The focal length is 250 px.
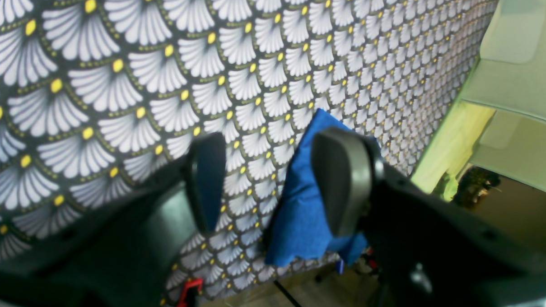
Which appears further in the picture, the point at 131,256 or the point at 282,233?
the point at 282,233

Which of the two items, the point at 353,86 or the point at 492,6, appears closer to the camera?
the point at 353,86

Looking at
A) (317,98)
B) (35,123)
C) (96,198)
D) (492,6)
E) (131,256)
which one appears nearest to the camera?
(131,256)

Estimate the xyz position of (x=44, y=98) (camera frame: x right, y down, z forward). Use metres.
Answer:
(-0.106, -0.025, 0.116)

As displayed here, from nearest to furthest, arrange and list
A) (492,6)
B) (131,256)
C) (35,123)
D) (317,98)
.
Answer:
(131,256), (35,123), (317,98), (492,6)

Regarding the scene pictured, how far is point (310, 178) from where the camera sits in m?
0.258

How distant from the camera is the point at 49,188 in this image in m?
0.132

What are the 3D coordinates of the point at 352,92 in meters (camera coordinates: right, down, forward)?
(0.091, -0.070, 0.280)

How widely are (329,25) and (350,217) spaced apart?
18.5cm

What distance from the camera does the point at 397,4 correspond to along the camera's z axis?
10.33 inches

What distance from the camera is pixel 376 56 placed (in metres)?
0.279

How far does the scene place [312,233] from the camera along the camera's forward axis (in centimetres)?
27.5

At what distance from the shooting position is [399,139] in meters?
0.435

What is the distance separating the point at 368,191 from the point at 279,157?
16.1 cm

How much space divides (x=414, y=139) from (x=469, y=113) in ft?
1.054

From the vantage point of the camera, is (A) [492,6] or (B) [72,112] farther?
(A) [492,6]

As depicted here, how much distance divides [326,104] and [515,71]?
21.43 inches

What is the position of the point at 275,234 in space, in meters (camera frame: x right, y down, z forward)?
(0.003, 0.090, 0.271)

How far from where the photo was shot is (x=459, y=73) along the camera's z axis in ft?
1.623

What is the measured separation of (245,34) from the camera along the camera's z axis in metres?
0.168

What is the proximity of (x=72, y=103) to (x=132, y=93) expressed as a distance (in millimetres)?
28

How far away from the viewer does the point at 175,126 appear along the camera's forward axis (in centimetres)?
16.4

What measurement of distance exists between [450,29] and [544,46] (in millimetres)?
304
